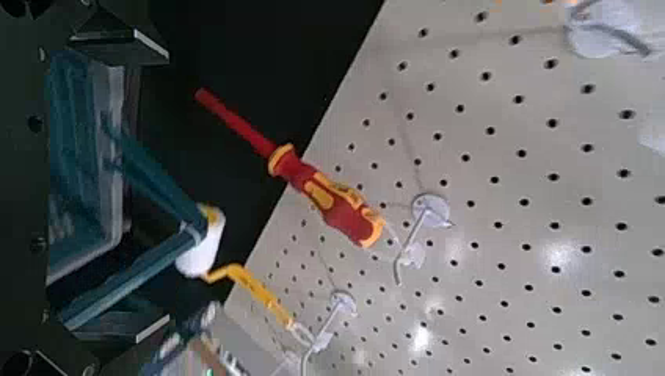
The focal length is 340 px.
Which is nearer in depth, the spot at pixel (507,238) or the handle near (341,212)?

the handle near (341,212)

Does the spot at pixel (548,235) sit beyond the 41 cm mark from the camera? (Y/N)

N

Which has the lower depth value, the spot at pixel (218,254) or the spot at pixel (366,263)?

the spot at pixel (366,263)

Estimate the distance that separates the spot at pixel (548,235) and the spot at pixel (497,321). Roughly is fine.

10 cm

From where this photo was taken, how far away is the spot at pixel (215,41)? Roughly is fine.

36 cm

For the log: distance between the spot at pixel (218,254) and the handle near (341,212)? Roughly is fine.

34 cm

